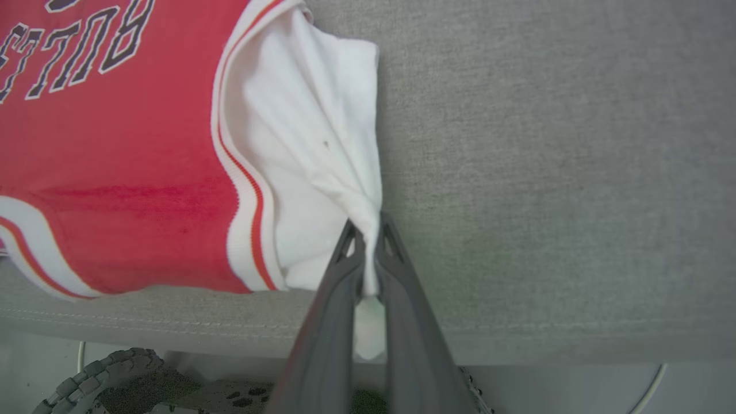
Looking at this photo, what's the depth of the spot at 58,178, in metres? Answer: 0.147 metres
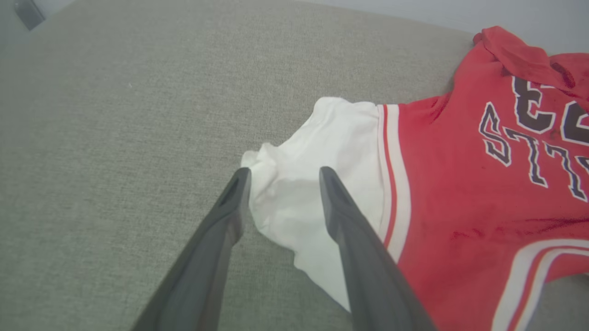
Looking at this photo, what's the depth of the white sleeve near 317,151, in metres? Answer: 0.163 metres
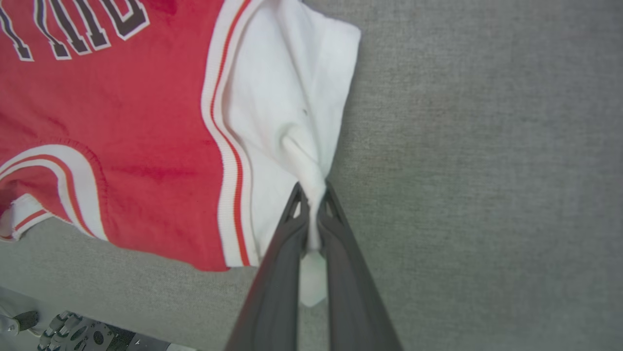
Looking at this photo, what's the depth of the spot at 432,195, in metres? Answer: 0.118 metres
